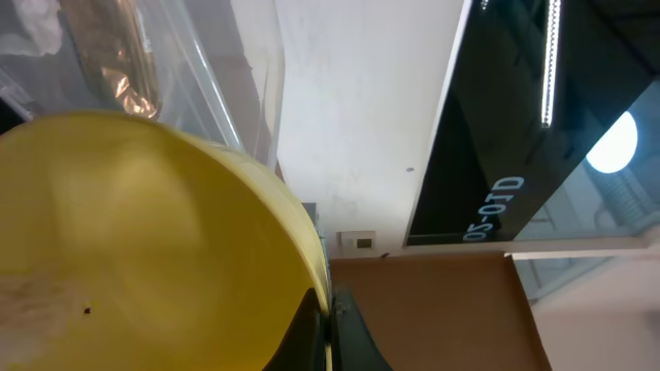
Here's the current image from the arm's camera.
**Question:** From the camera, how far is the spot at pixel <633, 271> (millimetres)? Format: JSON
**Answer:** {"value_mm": 1299}

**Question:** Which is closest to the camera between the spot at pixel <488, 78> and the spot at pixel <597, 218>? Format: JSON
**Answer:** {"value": "spot at pixel <488, 78>"}

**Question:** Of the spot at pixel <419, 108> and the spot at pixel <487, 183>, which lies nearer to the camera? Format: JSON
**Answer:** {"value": "spot at pixel <419, 108>"}

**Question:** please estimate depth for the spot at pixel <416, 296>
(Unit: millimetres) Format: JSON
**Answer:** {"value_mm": 1256}

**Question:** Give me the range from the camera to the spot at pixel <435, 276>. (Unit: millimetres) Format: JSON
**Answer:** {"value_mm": 1297}

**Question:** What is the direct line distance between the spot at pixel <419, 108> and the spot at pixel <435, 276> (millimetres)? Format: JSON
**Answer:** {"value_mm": 812}

